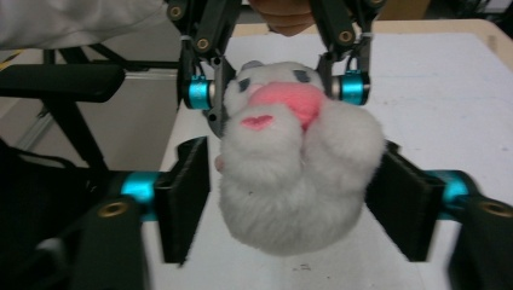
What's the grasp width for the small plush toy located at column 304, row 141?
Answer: It measures about 40 mm.
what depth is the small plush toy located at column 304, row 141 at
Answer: Its depth is about 70 mm.
